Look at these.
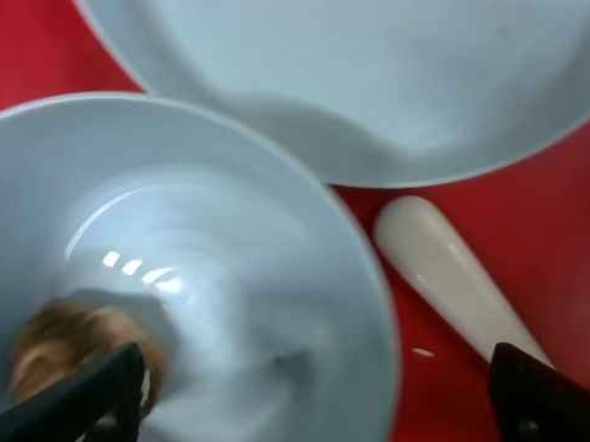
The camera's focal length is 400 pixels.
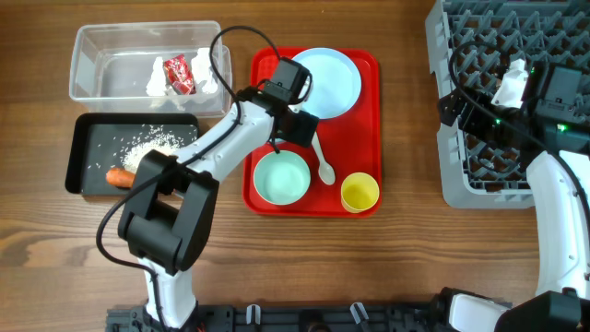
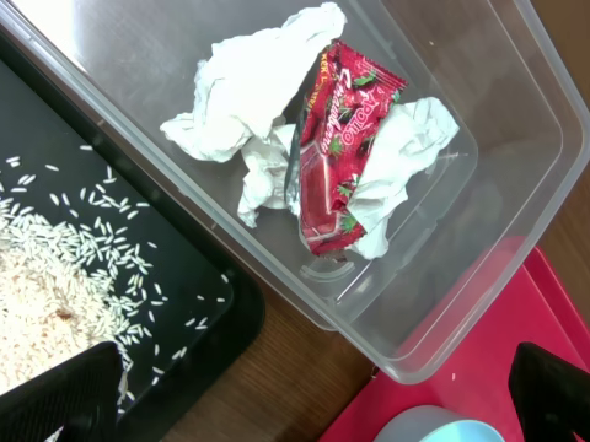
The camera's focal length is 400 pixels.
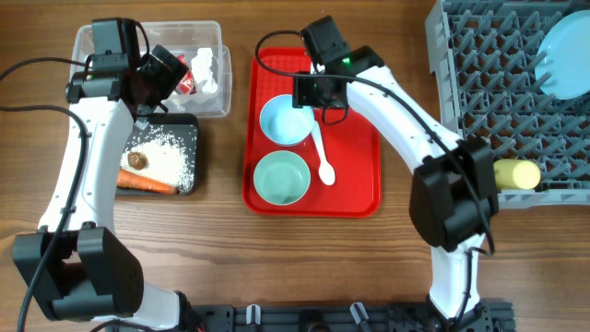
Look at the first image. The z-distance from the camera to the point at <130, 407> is 9.1 centimetres.
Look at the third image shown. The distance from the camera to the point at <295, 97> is 23.6 centimetres.
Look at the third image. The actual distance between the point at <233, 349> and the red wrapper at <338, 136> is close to 15.2 centimetres.
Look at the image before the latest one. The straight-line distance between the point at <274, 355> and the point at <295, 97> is 17.1 centimetres.
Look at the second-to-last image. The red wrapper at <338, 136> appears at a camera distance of 23.7 centimetres.
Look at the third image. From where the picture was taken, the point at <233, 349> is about 26.2 centimetres away.
